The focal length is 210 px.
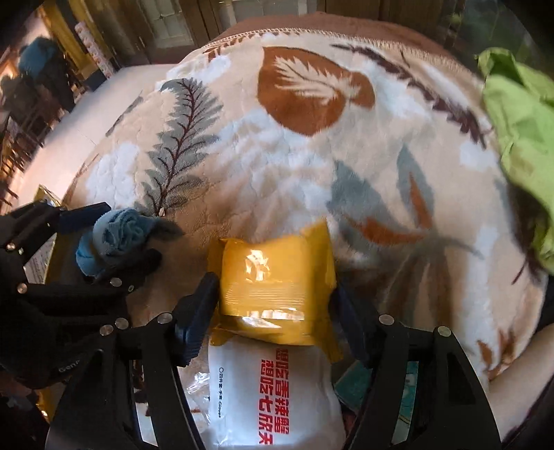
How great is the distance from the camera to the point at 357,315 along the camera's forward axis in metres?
0.077

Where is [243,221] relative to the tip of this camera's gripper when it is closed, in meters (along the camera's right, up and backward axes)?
(-0.020, 0.040, -0.003)

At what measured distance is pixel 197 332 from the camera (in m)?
0.076

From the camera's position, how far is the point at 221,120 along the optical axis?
0.161 metres

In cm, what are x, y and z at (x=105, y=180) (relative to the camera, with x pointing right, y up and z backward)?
(-17.6, 4.7, -16.6)

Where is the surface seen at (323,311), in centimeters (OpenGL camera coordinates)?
(2.2, -4.0, -9.1)

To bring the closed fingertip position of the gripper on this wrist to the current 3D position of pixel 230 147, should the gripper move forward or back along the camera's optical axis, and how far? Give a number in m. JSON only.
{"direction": "forward", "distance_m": 0.022}

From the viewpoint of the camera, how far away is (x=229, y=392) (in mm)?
81

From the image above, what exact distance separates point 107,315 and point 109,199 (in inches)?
5.15

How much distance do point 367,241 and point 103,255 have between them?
17.0cm

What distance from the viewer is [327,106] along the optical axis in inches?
5.68

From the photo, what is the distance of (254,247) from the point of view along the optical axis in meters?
0.103

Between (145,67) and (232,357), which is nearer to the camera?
(232,357)

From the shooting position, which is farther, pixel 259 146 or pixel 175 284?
pixel 259 146

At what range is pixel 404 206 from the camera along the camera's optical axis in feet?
0.415

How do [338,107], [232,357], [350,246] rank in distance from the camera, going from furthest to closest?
[338,107]
[350,246]
[232,357]

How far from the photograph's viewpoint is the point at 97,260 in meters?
0.117

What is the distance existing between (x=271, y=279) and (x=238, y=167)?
86 mm

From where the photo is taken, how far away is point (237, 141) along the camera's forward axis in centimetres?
15.2

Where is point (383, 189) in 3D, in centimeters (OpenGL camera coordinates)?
(7.5, 2.5, -13.2)

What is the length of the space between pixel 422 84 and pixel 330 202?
0.687ft

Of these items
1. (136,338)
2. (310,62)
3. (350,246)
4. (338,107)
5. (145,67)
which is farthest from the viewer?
(145,67)

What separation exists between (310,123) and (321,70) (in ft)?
0.270

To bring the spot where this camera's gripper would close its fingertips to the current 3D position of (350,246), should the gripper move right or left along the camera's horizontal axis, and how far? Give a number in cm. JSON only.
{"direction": "right", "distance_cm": 4.4}

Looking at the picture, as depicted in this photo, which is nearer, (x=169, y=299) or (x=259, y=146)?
(x=169, y=299)

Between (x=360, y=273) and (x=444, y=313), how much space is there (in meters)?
0.075

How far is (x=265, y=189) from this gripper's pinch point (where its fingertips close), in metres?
0.061
